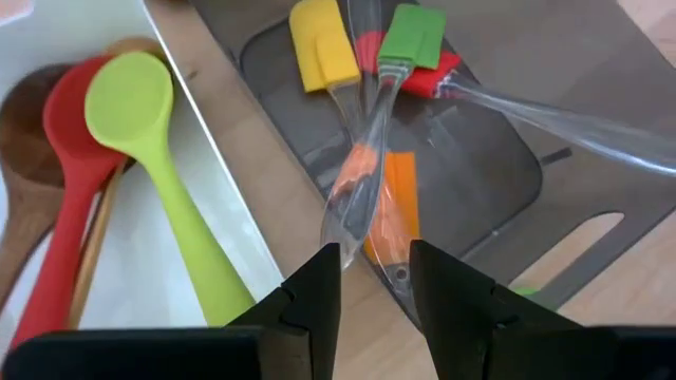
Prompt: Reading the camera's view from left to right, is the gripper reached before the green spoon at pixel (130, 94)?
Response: No

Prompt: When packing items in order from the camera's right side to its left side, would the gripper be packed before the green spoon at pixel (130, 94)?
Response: Yes

